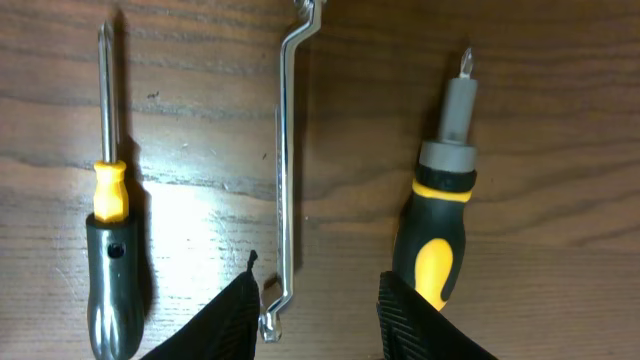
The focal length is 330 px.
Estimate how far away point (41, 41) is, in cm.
11.5
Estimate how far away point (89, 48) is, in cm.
11.8
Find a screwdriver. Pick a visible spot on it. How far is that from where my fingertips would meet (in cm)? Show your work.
Where the fingertips would meet: at (316, 297), depth ≈ 9.5 cm
Screwdriver: at (430, 238), depth ≈ 13.6 cm
Forward = object depth - fingertip depth = 13.6 - 9.5 = 4.1 cm
Right of the fingertips ≈ 4.8 cm
Down from the fingertips ≈ -1.0 cm
Total distance = √(forward² + right² + down²) = √(4.1² + 4.8² + (-1.0)²) = 6.4 cm
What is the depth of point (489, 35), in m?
0.13
